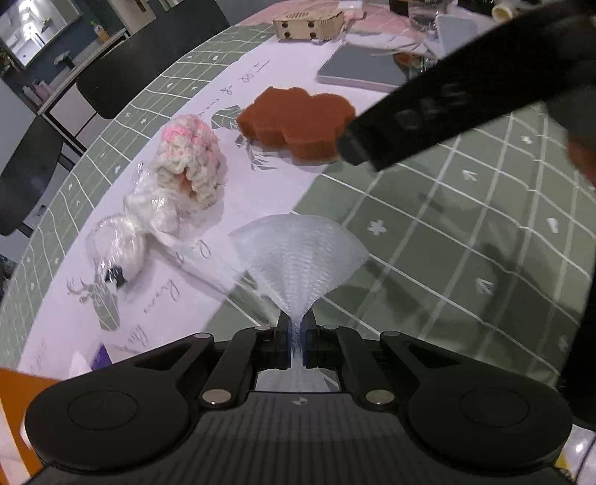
### Can you tell me whether the spot at (254, 74) or the spot at (427, 329) is closer to the camera?
Options: the spot at (254, 74) | the spot at (427, 329)
the spot at (427, 329)

### Can you measure the spot at (522, 212) to the spot at (495, 296)?
Options: 0.9 inches | 3.4 inches | 1.8 inches | 6.4 inches
3.4 inches

### how far between the spot at (282, 72) and the spot at (427, 329)
Options: 14.7 inches | 8.0 inches | 4.4 inches | 27.0 inches
14.7 inches

